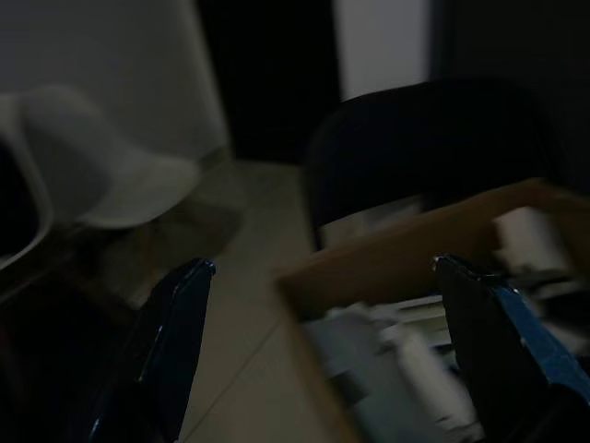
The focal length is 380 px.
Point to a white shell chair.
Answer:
(100, 165)

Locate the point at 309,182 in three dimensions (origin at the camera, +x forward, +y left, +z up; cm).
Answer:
(59.2, -1.6, 5.6)

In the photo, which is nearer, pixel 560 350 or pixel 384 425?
pixel 560 350

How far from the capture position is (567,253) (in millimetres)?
570

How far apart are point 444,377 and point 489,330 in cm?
38.3

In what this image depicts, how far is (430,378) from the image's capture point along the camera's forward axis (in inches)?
16.45

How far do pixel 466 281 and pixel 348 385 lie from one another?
374 mm

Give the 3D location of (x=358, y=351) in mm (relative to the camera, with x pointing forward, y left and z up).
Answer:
(461, -72, -164)

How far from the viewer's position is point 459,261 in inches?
4.10

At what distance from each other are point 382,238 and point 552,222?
0.282 m

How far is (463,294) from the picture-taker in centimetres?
9.2

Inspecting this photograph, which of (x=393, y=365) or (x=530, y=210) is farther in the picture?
(x=530, y=210)

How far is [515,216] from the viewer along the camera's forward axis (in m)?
0.569

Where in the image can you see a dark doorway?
[267, 73]

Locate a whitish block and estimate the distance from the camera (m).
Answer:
[528,235], 0.548 m

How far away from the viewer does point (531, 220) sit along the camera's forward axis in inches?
22.02

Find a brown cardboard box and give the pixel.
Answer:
(386, 254)

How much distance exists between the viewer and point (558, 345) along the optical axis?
69 mm

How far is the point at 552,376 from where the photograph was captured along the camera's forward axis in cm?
6.3

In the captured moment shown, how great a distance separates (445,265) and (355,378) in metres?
0.366

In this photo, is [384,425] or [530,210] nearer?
[384,425]

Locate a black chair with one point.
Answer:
(433,137)
